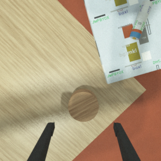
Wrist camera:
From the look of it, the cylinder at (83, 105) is 208 mm from the camera.
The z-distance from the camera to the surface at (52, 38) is 224 mm.
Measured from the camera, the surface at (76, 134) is 242 mm away.
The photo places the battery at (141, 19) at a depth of 189 mm.
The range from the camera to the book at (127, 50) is 208 mm.
